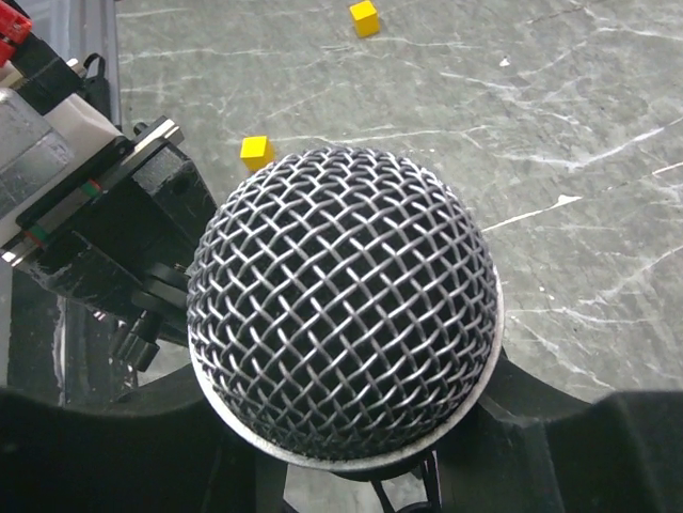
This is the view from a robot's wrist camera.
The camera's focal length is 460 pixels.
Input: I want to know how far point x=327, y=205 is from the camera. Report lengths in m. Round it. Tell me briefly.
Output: The z-distance from the camera to point x=327, y=205 is 0.08 meters.
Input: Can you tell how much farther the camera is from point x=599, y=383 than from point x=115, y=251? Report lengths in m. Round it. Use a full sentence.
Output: The distance from the camera to point x=599, y=383 minus the distance to point x=115, y=251 comes out to 0.15 meters.
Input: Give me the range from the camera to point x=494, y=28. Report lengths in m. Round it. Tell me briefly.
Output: The camera is separated from point x=494, y=28 by 0.51 meters.
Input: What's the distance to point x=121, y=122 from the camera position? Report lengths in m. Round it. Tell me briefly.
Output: Looking through the camera, point x=121, y=122 is about 0.56 meters away.
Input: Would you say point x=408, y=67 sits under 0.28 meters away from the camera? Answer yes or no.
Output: No.
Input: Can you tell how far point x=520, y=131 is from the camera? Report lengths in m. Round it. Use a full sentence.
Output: From the viewpoint of this photo, point x=520, y=131 is 0.45 meters away.
